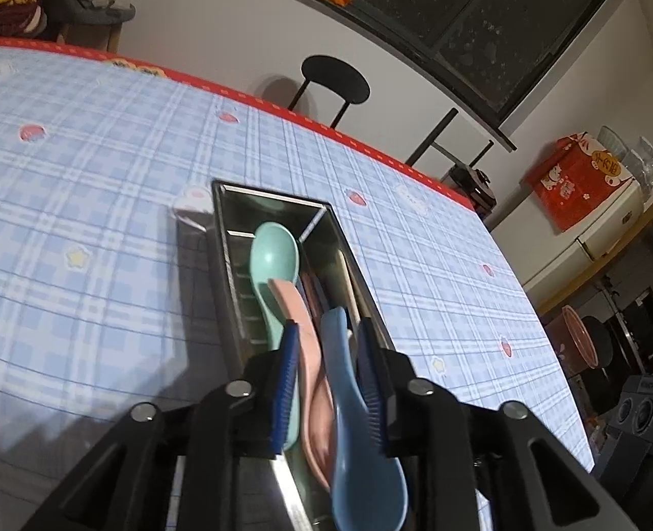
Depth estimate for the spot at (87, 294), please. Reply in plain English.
13.6cm from the camera.
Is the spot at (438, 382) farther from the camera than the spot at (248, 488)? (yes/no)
Yes.
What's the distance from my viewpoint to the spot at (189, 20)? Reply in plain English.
It's roughly 74.2cm from the lens.
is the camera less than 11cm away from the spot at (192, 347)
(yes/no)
No.
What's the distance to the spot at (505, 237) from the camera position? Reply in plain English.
Somewhere near 169.2cm.
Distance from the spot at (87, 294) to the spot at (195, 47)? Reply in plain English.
About 108.8cm apart.
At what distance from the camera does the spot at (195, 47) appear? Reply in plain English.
I'd estimate 83.0cm.
